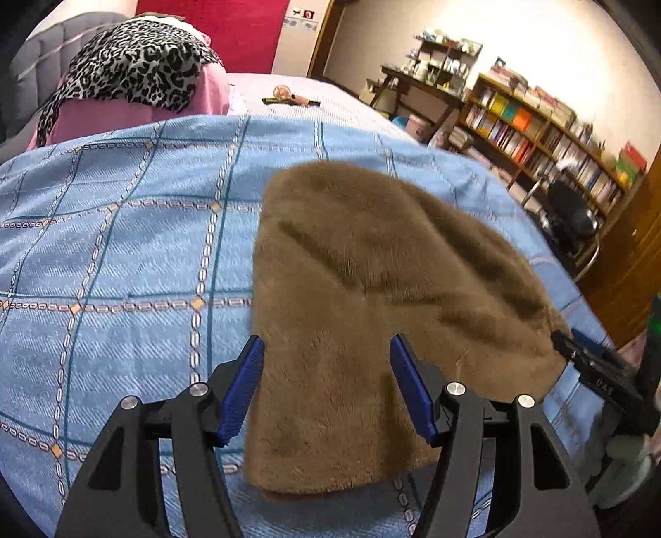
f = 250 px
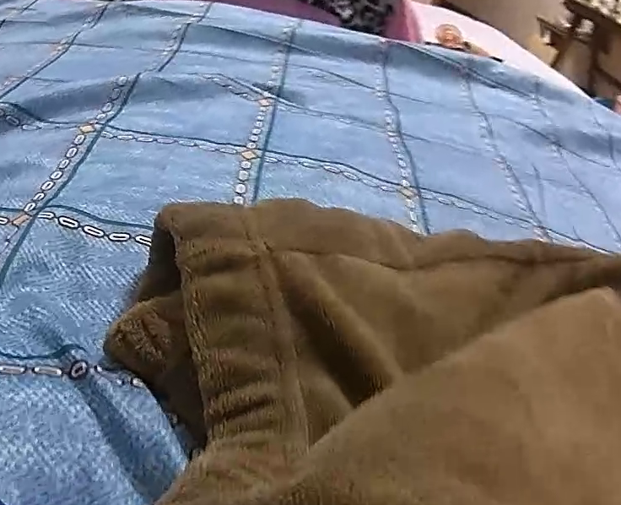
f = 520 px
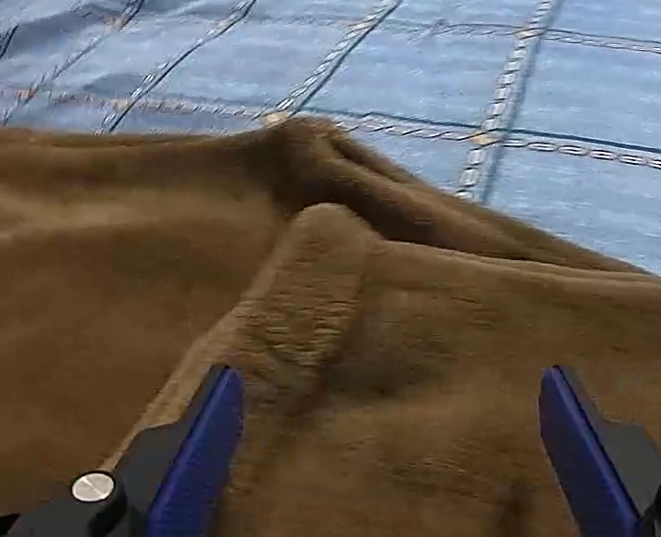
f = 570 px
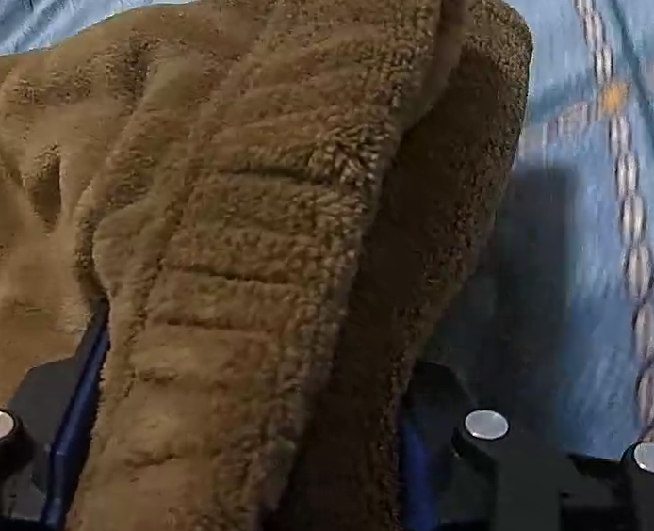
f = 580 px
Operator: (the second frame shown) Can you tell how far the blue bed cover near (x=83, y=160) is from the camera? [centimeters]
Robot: 35.2 cm
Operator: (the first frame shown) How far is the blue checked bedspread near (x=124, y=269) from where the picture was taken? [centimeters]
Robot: 18.2 cm
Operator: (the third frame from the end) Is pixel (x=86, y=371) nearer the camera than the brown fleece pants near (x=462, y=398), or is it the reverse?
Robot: the brown fleece pants near (x=462, y=398)
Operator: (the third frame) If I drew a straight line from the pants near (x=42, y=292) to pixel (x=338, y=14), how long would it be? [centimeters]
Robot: 30.9 cm
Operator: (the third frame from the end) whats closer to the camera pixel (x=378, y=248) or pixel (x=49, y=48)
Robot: pixel (x=378, y=248)
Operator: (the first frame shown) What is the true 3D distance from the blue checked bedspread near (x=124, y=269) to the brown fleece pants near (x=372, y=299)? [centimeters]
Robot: 21.9 cm
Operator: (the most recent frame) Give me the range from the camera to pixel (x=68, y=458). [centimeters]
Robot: 7.3 cm
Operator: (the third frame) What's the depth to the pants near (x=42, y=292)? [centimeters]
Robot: 24.7 cm
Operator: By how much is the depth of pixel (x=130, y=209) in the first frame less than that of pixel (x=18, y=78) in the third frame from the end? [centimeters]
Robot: 23.6 cm
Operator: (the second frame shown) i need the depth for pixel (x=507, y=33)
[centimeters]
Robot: 440.1 cm
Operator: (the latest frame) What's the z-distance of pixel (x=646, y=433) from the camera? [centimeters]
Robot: 13.1 cm
